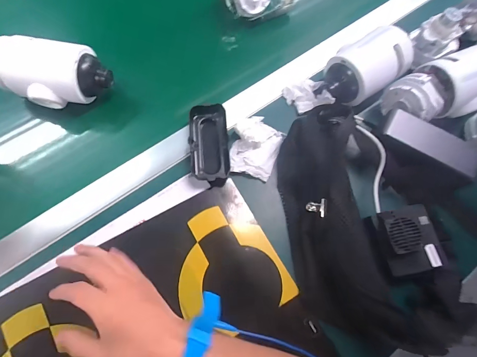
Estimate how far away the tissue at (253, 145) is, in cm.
39.7
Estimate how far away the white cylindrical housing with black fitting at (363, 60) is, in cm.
39.0
